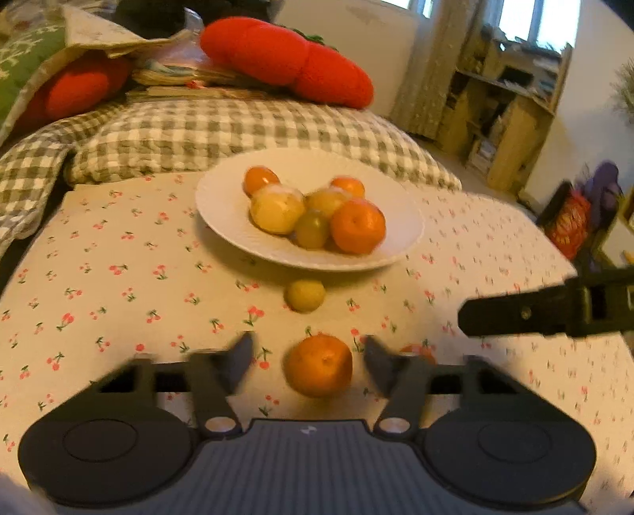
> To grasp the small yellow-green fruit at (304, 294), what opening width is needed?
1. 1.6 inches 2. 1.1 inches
2
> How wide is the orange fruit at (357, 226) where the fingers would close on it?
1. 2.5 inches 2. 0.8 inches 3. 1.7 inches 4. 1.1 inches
3
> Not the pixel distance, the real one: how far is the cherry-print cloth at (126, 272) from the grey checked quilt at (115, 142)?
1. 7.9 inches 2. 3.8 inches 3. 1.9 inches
1
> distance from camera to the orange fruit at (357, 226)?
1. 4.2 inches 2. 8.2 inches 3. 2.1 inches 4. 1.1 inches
2
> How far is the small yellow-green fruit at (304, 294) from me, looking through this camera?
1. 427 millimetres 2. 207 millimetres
2
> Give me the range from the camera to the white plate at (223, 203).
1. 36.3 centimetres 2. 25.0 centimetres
2
